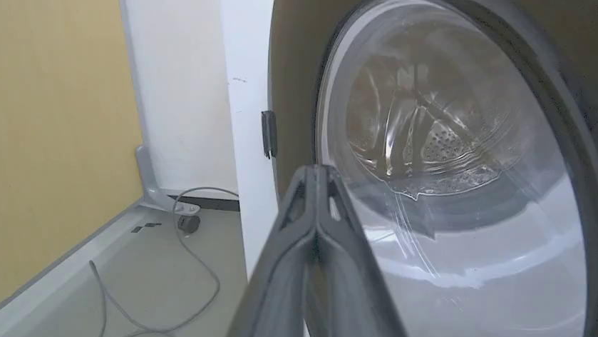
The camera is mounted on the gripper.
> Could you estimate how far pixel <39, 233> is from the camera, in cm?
Roughly 84.3 centimeters.
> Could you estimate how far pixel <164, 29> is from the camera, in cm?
Roughly 100.6 centimeters.
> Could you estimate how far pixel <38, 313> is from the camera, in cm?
Roughly 84.5 centimeters.
